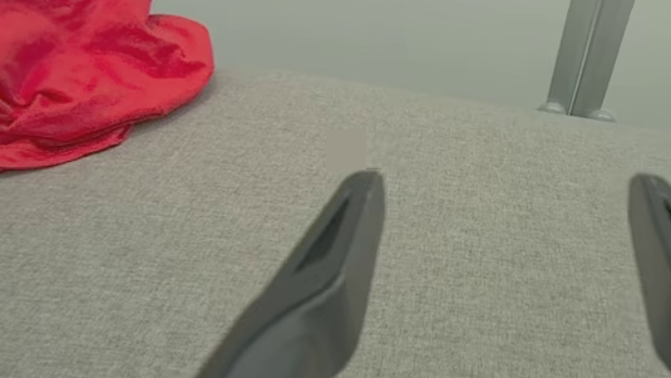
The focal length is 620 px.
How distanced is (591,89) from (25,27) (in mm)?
594

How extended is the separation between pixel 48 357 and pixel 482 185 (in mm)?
211

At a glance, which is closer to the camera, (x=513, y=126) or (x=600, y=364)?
(x=600, y=364)

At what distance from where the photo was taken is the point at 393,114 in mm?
415

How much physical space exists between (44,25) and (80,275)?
17.5cm

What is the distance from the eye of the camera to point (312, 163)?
13.84 inches

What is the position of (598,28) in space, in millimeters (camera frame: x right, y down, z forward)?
(308, -192, 674)

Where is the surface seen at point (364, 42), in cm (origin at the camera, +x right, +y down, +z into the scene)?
(3.5, -18.0, 75.5)

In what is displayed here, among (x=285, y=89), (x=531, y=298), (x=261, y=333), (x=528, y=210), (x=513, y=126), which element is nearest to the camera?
(x=261, y=333)

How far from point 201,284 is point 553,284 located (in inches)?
6.00

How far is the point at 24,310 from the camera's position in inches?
10.54

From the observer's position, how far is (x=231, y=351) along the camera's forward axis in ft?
0.248

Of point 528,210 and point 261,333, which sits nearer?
point 261,333

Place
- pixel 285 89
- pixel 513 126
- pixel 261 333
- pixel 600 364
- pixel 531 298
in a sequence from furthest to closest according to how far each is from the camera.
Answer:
pixel 285 89 → pixel 513 126 → pixel 531 298 → pixel 600 364 → pixel 261 333

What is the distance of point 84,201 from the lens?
0.325 metres

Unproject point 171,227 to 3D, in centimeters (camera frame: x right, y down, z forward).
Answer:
(-7.3, 1.7, 30.6)

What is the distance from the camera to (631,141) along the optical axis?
398mm

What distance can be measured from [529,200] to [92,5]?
28.9cm

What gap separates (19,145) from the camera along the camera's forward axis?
0.352m

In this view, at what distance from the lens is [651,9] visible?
2.117 feet

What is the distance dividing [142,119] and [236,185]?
8.8cm

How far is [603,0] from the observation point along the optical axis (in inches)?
25.83
